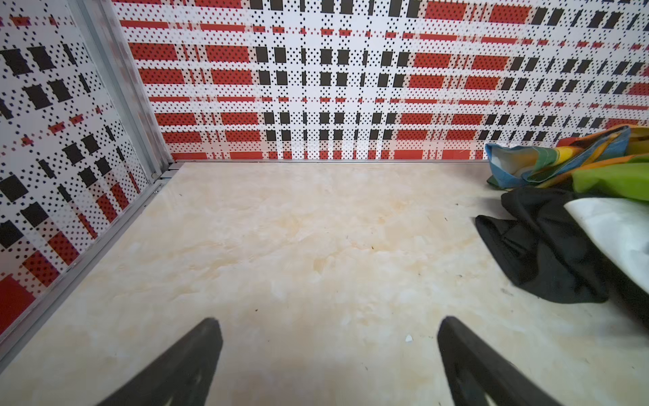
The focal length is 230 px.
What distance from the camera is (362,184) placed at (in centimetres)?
39.8

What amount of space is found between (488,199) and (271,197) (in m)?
0.355

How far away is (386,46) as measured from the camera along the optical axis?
0.401 meters

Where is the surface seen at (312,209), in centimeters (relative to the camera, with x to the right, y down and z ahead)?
(-2.4, 1.3, 34.1)

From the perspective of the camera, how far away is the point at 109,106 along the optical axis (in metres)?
0.368

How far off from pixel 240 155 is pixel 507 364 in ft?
1.660

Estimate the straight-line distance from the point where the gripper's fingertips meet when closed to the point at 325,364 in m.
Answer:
0.119

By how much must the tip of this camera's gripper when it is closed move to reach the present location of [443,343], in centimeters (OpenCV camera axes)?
(4.7, 0.3, -0.3)

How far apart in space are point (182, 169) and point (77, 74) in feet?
0.557

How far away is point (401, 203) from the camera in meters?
0.360

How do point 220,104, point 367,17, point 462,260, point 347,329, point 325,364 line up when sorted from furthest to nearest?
point 220,104
point 367,17
point 462,260
point 347,329
point 325,364

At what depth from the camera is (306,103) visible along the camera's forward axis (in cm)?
44.4

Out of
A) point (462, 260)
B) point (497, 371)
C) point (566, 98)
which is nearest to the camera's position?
point (497, 371)

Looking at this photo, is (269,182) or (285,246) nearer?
(285,246)

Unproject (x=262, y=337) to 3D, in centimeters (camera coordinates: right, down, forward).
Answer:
(-5.9, 11.3, 20.1)

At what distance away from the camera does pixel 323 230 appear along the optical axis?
30.8 cm

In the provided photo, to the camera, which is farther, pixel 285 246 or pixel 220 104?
pixel 220 104

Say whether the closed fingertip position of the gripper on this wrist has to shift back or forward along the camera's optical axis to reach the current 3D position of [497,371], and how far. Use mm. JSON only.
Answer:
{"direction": "back", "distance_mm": 29}

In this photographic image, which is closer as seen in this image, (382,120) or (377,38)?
(377,38)

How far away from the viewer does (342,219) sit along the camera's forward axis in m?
0.325

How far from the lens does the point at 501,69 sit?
439 millimetres

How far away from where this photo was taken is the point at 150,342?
19.5 cm

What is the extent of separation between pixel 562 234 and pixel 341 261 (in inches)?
10.26

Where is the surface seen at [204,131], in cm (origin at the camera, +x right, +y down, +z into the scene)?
(-24.8, -12.9, 45.2)

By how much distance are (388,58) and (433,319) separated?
0.398 metres

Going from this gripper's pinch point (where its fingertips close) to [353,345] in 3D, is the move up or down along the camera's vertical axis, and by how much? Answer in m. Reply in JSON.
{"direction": "down", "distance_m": 0.067}

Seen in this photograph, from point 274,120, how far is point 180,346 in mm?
434
